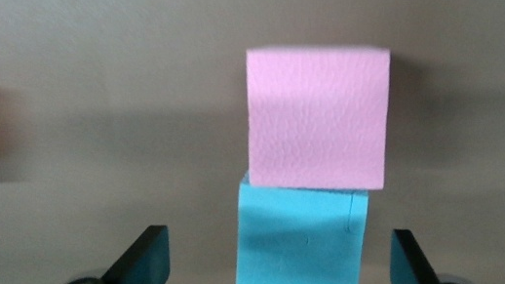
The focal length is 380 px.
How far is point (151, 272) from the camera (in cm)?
13.5
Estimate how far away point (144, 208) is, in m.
0.238
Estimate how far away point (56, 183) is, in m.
0.238
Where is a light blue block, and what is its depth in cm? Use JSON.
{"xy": [299, 234], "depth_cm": 16.9}
